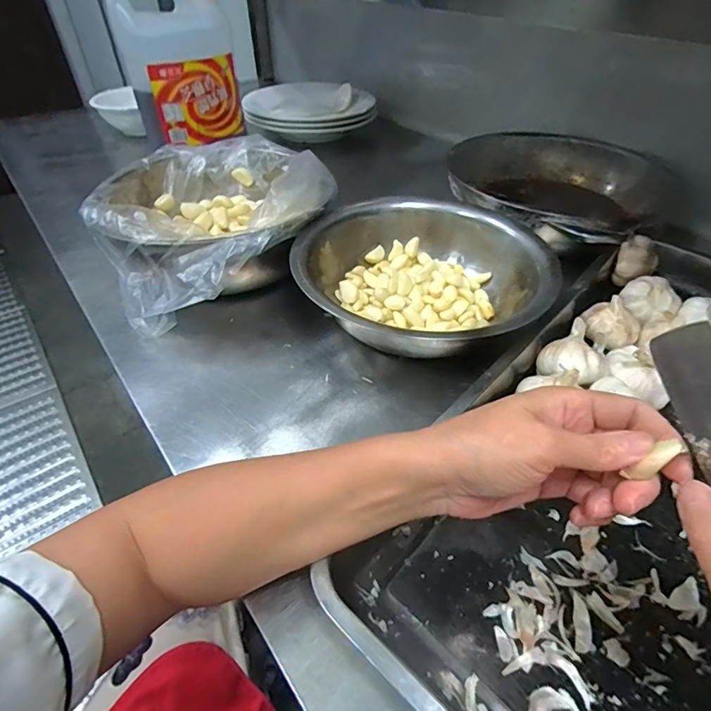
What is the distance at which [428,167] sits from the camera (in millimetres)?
1110

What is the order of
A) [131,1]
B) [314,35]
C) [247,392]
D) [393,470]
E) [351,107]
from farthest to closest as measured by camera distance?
1. [314,35]
2. [351,107]
3. [131,1]
4. [247,392]
5. [393,470]

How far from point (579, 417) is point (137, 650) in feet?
1.94

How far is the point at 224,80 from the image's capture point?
800 millimetres

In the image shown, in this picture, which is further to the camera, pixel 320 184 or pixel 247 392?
pixel 320 184

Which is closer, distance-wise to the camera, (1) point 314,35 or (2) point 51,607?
(2) point 51,607

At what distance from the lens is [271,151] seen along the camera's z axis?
2.154 feet

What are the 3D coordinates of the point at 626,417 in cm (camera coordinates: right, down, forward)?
(14.6, 3.4, 23.9)

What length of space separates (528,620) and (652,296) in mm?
377

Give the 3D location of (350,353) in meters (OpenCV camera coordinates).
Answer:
(-0.006, -0.003, 0.499)

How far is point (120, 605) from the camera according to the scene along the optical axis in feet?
0.87

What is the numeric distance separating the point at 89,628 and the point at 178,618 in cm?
40.5

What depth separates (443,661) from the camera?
27.7 cm

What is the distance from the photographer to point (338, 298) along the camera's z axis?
0.54 m

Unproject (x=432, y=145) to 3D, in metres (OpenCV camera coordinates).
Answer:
(0.189, -0.515, 1.082)

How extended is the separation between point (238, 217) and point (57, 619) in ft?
1.60

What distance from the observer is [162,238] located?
1.532ft

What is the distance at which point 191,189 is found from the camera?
2.074 feet

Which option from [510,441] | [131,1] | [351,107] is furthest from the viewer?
[351,107]

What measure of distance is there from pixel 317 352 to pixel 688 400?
35.6 centimetres

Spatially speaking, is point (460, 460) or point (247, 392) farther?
point (247, 392)

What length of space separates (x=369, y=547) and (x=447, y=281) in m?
0.33

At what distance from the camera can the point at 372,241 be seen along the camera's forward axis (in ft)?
1.90
